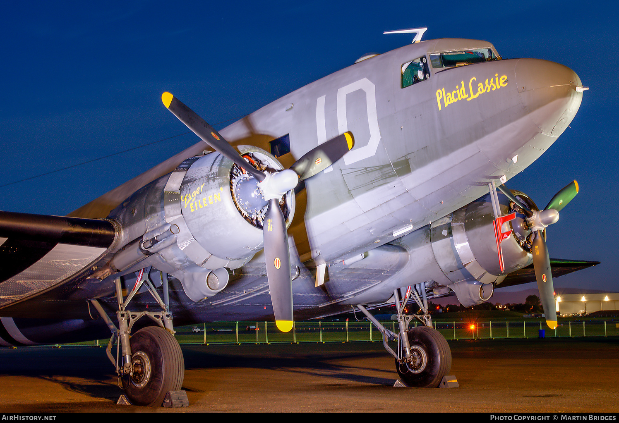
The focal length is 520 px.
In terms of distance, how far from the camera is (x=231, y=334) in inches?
1469

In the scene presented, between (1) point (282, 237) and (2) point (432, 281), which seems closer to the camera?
(1) point (282, 237)

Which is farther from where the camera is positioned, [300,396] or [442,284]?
[442,284]

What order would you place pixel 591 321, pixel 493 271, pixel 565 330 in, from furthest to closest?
pixel 591 321
pixel 565 330
pixel 493 271

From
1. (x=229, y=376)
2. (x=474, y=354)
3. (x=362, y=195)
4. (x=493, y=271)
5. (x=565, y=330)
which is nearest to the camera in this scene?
(x=362, y=195)

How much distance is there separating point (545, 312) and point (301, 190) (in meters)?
6.48

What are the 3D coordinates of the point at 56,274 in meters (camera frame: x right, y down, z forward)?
(-4.83, 1.21, 9.87)

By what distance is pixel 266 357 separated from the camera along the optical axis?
849 inches

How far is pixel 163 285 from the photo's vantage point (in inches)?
376

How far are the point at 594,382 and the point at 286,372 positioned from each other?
8.08 meters

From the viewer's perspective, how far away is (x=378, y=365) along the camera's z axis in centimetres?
1728

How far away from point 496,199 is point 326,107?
332 cm

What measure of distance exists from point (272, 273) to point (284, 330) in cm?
95

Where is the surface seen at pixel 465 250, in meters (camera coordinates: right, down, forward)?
(3.48, 0.87, 11.55)

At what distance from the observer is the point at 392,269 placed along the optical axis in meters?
11.9

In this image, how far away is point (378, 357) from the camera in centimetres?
2085

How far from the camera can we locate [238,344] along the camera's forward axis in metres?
33.6

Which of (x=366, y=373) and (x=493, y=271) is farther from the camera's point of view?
(x=366, y=373)

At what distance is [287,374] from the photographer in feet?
47.8

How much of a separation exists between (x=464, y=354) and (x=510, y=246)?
10.8 m

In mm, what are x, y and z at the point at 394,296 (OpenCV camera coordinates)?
(2063, 2059, 12477)

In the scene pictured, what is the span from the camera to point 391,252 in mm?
11594

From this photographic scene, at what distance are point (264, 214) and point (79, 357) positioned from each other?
62.5 ft
